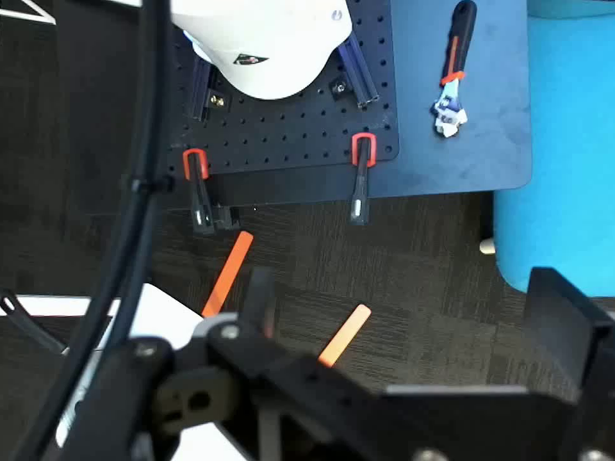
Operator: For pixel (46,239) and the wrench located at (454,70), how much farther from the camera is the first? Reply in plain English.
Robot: The depth gap between the wrench located at (454,70) and the farther pixel (46,239) is 1.269m.
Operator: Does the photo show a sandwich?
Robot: Nope.
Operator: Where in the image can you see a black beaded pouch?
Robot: I can't tell, because I don't see any black beaded pouch.
